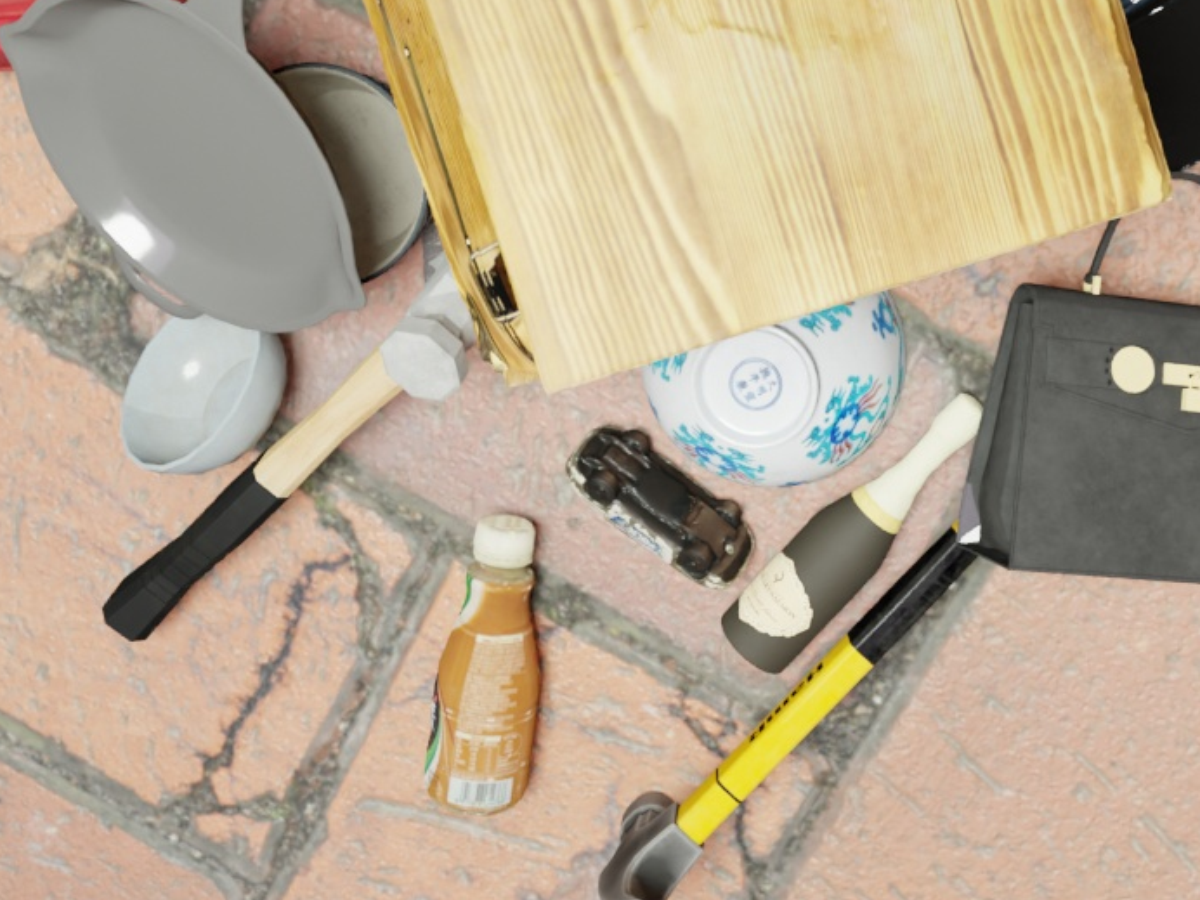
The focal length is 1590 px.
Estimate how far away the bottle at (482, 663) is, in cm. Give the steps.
Opposite edges: (509, 512), (472, 812)
True span ≈ 16.8 cm
Span in the image = √((509 - 472)² + (812 - 512)²) = 302 px
Depth = focal length · true span / span in the image = 1590 · 16.8 / 302 = 88.5 cm
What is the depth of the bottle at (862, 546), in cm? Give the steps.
Opposite edges: (980, 402), (740, 656)
True span ≈ 18.6 cm
Span in the image = √((980 - 740)² + (656 - 402)²) = 349 px
Depth = focal length · true span / span in the image = 1590 · 18.6 / 349 = 84.7 cm
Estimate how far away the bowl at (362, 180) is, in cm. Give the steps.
Opposite edges: (299, 63), (389, 271)
True span ≈ 11.9 cm
Span in the image = √((389 - 299)² + (271 - 63)²) = 227 px
Depth = focal length · true span / span in the image = 1590 · 11.9 / 227 = 83.4 cm
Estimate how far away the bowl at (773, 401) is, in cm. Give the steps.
Opposite edges: (651, 409), (903, 334)
True span ≈ 13.6 cm
Span in the image = √((903 - 651)² + (409 - 334)²) = 263 px
Depth = focal length · true span / span in the image = 1590 · 13.6 / 263 = 82.2 cm
